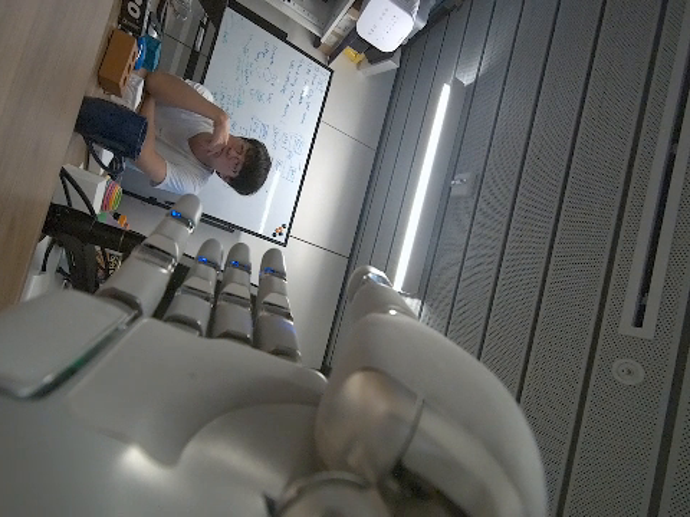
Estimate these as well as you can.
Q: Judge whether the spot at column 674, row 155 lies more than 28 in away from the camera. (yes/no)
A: Yes
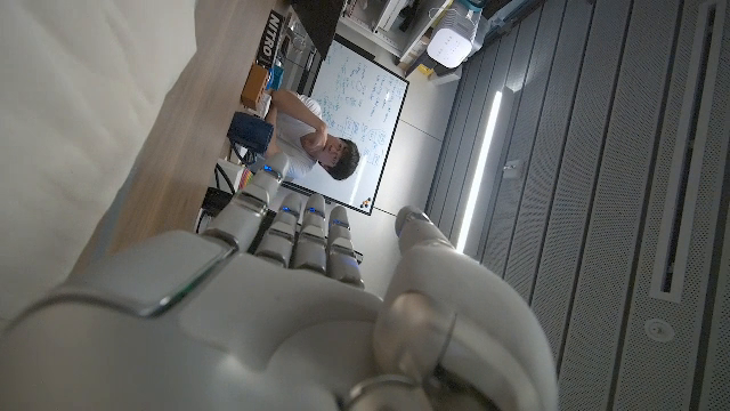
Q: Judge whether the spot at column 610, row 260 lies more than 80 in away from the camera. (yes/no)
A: No
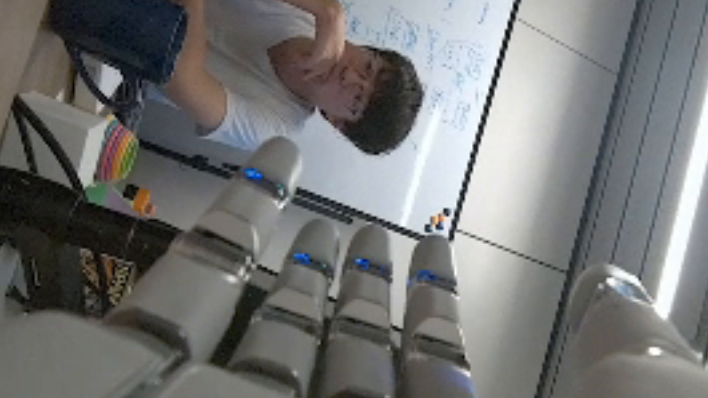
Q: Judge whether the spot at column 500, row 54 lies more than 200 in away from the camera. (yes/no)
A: No
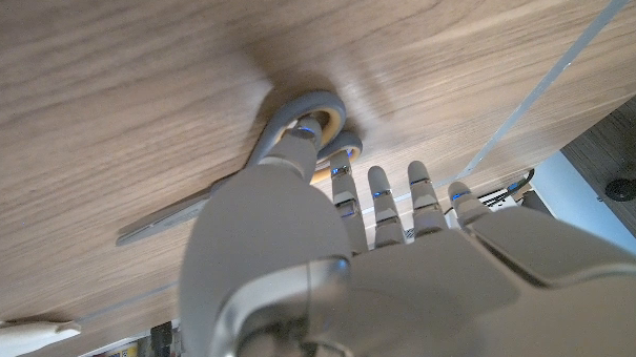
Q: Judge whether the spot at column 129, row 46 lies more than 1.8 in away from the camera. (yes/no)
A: Yes
